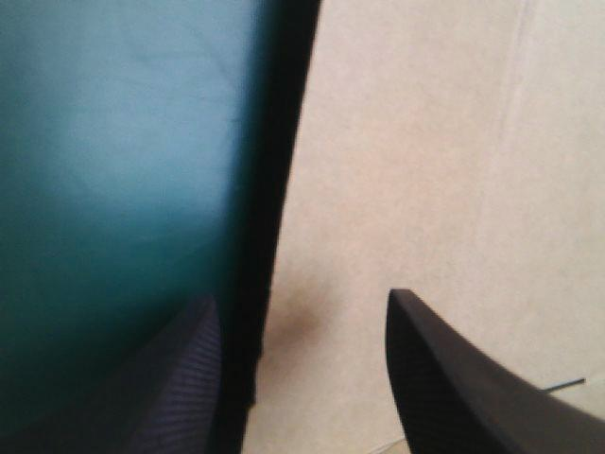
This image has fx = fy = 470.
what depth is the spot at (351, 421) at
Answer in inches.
6.6 in
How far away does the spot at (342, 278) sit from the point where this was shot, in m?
0.155 m
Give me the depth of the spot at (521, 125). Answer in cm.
19.5 cm
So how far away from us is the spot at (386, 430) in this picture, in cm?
17.9 cm
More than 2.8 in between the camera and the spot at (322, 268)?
yes
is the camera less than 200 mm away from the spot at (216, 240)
yes
